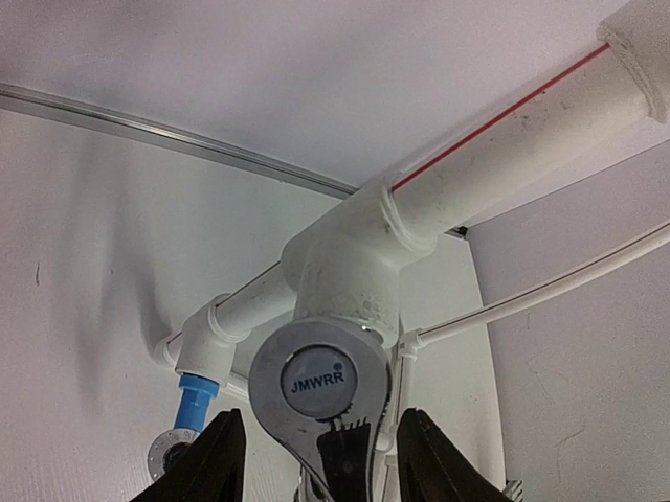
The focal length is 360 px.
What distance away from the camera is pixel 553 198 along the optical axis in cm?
81.0

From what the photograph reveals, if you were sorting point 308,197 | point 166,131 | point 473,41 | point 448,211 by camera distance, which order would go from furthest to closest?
1. point 308,197
2. point 166,131
3. point 473,41
4. point 448,211

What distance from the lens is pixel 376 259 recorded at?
0.14 meters

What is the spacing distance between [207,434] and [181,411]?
0.16 m

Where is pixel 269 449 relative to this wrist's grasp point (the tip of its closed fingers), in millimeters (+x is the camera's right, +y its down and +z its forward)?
(-69, 198, 288)

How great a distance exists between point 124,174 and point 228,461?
0.40 m

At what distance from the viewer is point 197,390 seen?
8.45 inches

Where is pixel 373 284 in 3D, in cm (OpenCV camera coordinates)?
(1.8, 1.5, 13.3)

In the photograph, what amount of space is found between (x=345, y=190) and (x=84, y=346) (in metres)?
0.51

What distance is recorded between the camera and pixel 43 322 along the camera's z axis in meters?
0.27

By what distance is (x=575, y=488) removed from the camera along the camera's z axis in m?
0.60

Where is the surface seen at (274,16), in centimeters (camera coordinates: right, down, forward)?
(-5.4, -24.1, 32.0)

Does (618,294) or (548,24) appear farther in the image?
(618,294)

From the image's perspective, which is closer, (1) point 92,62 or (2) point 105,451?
(2) point 105,451

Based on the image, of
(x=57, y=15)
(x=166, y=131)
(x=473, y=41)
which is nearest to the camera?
(x=57, y=15)

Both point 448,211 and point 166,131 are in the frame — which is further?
point 166,131

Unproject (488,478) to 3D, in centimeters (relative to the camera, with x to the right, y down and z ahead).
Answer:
(39.2, 56.6, 67.3)

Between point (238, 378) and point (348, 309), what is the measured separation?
0.31 meters

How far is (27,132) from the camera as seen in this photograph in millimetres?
301

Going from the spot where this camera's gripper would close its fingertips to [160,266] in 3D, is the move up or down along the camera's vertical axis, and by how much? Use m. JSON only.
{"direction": "up", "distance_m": 0.027}

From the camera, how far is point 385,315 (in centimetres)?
12.9

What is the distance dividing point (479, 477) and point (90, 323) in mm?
365

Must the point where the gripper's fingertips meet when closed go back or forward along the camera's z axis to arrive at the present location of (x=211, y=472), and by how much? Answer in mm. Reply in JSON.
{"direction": "back", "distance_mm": 31}

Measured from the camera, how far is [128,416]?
0.964ft

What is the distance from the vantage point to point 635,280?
61.6cm

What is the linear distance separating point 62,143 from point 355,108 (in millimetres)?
390

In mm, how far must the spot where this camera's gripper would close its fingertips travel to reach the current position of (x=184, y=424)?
158
